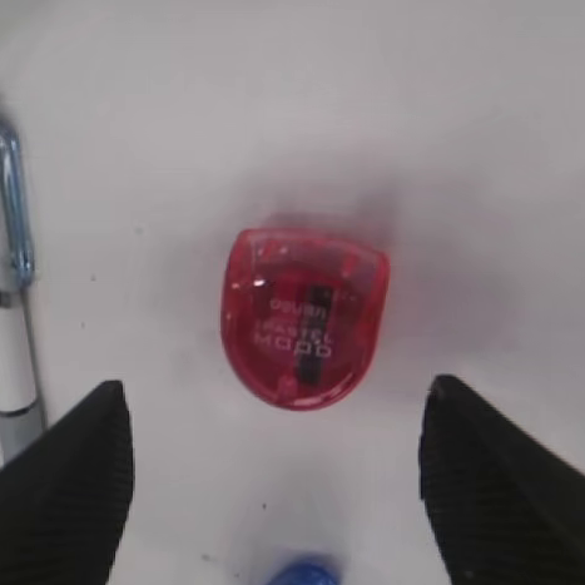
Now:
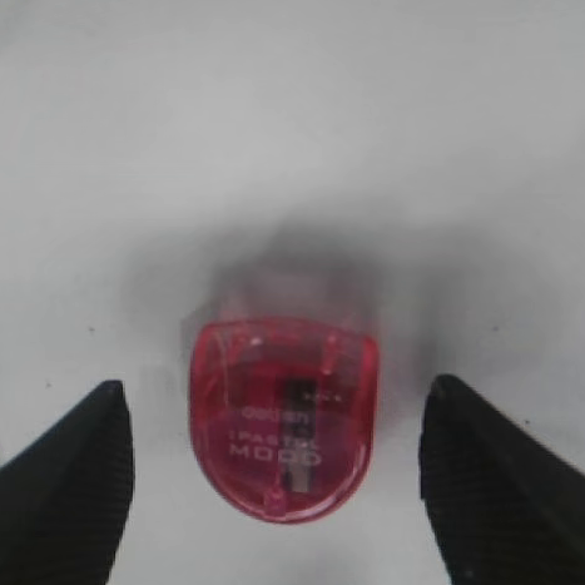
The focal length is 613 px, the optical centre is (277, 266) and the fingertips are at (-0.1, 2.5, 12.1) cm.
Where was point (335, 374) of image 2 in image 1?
[350, 281]
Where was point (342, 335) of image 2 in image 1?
[360, 249]
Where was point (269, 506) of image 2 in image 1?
[282, 392]
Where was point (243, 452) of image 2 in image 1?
[265, 341]
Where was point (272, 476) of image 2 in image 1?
[287, 365]
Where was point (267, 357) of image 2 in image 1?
[293, 261]
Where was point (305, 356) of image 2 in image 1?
[326, 262]
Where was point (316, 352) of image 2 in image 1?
[337, 259]
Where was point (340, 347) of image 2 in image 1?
[357, 258]
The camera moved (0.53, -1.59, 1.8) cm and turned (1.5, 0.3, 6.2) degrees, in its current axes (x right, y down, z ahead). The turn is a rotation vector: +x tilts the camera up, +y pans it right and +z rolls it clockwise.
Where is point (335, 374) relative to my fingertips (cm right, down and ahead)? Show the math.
In image 1: (350, 281)
Lens distortion: small
Without the rotation = (350, 281) rotated by (-1.5, -0.3, -6.2) degrees = (349, 289)
Disparity in y = 289 - 374 = -85 px
Pixels from centre = 289 - 266 = 23 px
Depth = (focal length * move down - pixels from centre * move ahead) / disparity = (613 * (-1.59) - 23 * 1.8) / (-85) = (-974.67 - 41.4) / (-85) = -1016.07 / (-85) = 12.0 cm
Right of the camera = (x - centre x) * depth / focal length = (335 - 277) * 12.0 / 613 = 1.1 cm
Down from the camera = (y - centre y) * depth / focal length = (374 - 266) * 12.0 / 613 = 2.1 cm
From the fingertips = (right, down, depth) - fingertips = (1.1, 2.1, 12.0) - (-0.1, 2.5, 12.1) = (1.2, -0.4, -0.1) cm
Is that point where the fingertips would close? yes
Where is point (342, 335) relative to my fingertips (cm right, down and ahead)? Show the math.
In image 1: (360, 249)
Lens distortion: small
Without the rotation = (360, 249) rotated by (-1.5, -0.3, -6.2) degrees = (355, 256)
Disparity in y = 256 - 335 = -79 px
Pixels from centre = 256 - 266 = -10 px
Depth = (focal length * move down - pixels from centre * move ahead) / disparity = (613 * (-1.59) - (-10) * 1.8) / (-79) = (-974.67 - (-18)) / (-79) = -956.67 / (-79) = 12.1 cm
Right of the camera = (x - centre x) * depth / focal length = (342 - 277) * 12.1 / 613 = 1.3 cm
Down from the camera = (y - centre y) * depth / focal length = (335 - 266) * 12.1 / 613 = 1.4 cm
From the fingertips = (right, down, depth) - fingertips = (1.3, 1.4, 12.1) - (-0.1, 2.5, 12.1) = (1.4, -1.1, 0.0) cm
Is that point where the fingertips would close? maybe
